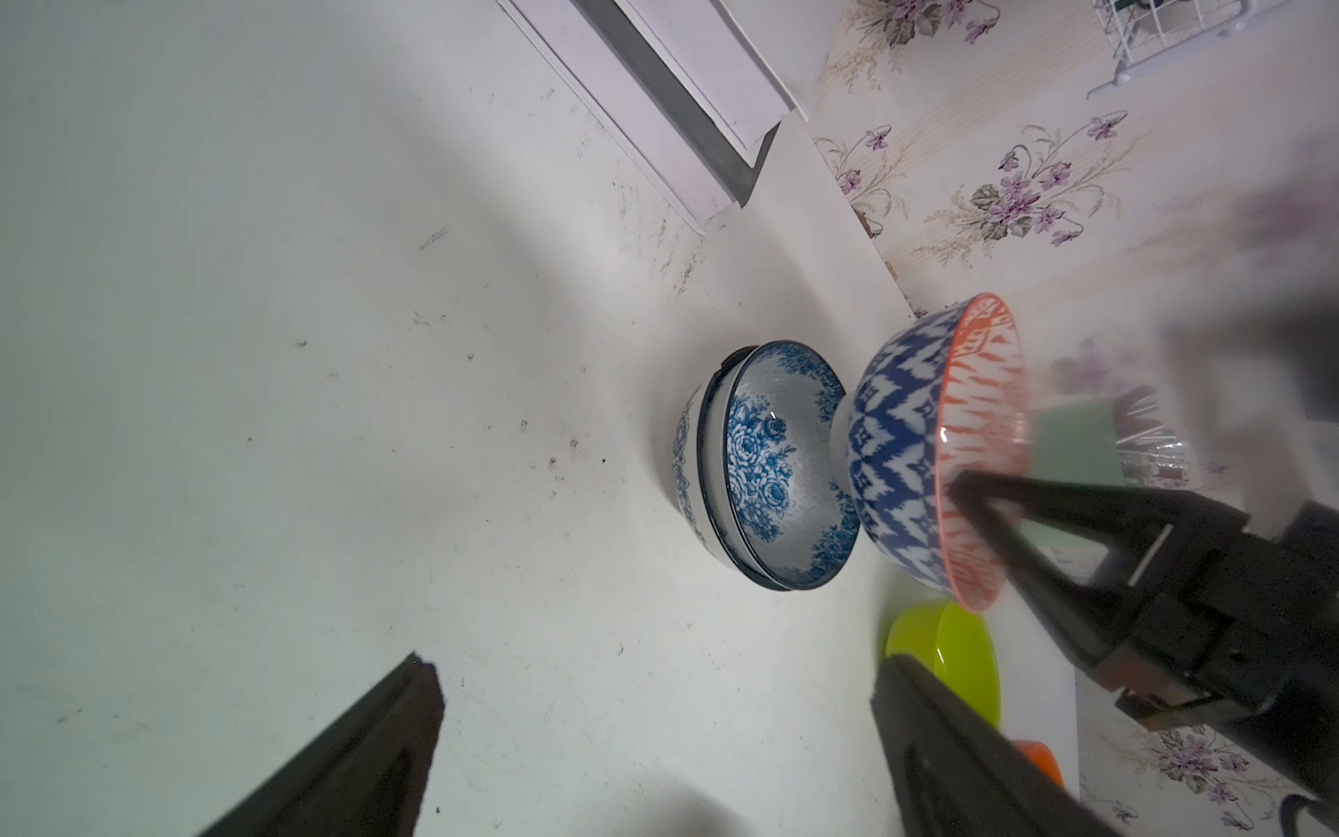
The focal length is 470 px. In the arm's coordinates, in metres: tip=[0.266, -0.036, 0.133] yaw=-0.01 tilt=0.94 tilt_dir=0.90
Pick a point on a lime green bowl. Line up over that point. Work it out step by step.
Lime green bowl: at (936, 632)
Where the gripper would land: (461, 602)
Gap right in the picture: about 0.311 m
Gap up in the picture: about -0.044 m
Picture right, in the arm's axes = (cos(yaw), sin(yaw)) = (cos(-0.01), sin(-0.01)) = (1.000, -0.010)
Picture up, in the arm's axes = (-sin(yaw), cos(yaw)) = (0.010, 1.000)
Move = gap right * picture right + gap up * picture up = 0.311 * (1.000, -0.010) + (-0.044) * (0.010, 1.000) = (0.311, -0.047) m
Target = tip + move = (0.266, -0.036) + (0.311, -0.047) = (0.577, -0.083) m
Distance to move = sqrt(0.311^2 + (-0.047)^2) = 0.315 m
Lined up already (within 0.02 m)? 0.315 >= 0.02, so no
